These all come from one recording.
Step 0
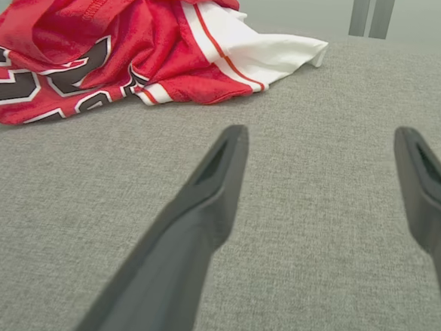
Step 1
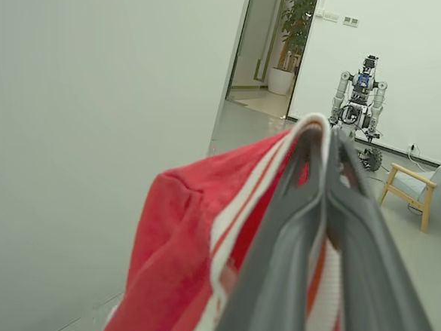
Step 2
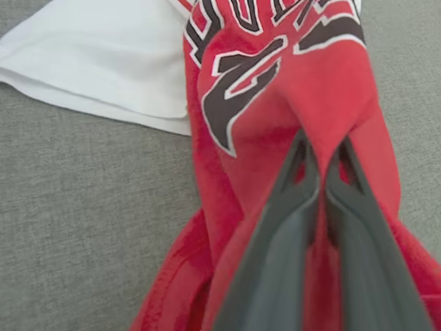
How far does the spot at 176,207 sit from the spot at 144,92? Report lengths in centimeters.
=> About 6.6 cm.
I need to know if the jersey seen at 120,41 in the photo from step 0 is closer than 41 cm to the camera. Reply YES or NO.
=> YES.
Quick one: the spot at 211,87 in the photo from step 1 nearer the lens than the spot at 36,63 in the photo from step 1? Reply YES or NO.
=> NO.
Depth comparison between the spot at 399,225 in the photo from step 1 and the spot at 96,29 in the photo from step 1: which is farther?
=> The spot at 399,225 in the photo from step 1.
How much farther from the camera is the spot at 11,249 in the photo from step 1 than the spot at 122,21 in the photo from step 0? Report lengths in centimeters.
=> 52.4 cm.
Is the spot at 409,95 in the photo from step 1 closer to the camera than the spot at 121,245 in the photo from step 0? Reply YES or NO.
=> NO.
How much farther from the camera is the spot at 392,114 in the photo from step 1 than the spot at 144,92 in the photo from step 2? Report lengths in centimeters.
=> 365.7 cm.
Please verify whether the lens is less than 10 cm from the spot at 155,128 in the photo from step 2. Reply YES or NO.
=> NO.
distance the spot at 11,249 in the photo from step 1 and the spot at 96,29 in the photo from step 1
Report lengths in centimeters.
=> About 45.5 cm.
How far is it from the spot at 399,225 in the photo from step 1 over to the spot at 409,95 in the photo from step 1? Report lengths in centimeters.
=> About 201.5 cm.
